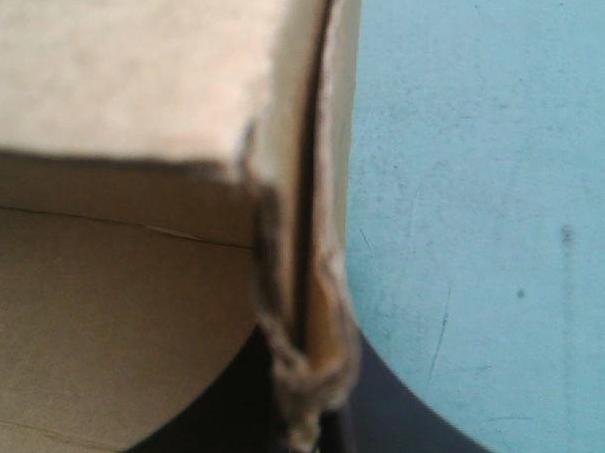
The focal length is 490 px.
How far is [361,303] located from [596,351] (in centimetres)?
10.3

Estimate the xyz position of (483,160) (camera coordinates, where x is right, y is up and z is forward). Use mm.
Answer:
(93, 34, 254)

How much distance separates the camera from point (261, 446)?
64mm

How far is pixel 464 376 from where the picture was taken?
0.732 ft

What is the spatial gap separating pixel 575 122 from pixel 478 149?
51 mm

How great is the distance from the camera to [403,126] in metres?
0.27

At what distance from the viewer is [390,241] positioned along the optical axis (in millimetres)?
247

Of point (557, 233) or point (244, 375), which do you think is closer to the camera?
point (244, 375)

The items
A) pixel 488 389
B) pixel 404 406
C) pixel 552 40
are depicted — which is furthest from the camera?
pixel 552 40

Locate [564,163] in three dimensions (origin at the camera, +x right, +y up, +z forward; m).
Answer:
(0.131, 0.032, 0.248)

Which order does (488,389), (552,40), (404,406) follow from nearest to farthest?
(404,406), (488,389), (552,40)

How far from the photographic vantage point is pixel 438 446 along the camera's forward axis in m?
0.07

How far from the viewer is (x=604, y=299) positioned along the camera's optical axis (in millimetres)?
225

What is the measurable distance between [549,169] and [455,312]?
0.09 meters

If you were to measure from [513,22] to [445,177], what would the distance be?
104mm

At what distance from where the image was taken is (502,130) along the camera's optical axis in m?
0.26

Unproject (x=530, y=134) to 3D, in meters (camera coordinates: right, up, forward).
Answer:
(0.118, 0.048, 0.255)

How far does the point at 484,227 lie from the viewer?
243mm

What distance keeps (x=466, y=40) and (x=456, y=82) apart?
0.03 metres

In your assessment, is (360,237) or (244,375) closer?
(244,375)

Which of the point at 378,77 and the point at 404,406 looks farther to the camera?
the point at 378,77

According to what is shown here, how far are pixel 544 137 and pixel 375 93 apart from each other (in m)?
0.09

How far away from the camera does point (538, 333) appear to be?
0.23 m
